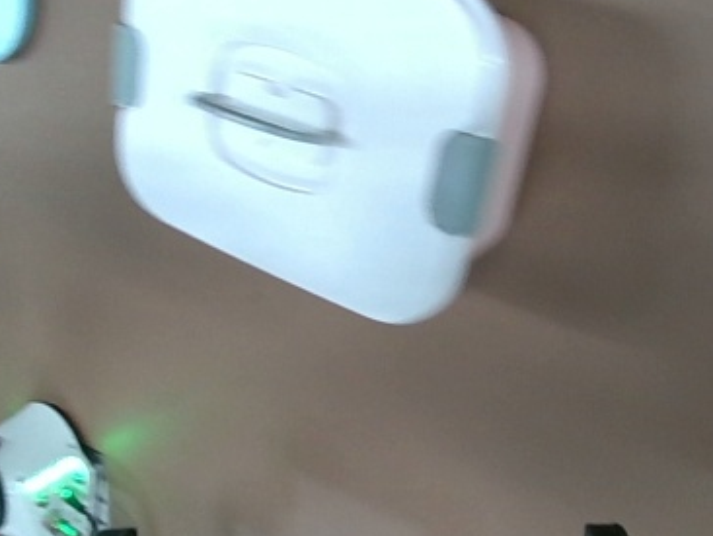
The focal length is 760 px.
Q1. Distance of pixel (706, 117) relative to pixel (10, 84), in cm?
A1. 85.6

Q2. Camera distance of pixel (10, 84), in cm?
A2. 100.3

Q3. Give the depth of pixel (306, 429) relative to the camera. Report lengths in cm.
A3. 83.0

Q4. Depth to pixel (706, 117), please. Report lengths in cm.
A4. 52.0

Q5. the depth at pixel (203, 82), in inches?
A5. 23.0

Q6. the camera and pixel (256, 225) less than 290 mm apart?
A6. no

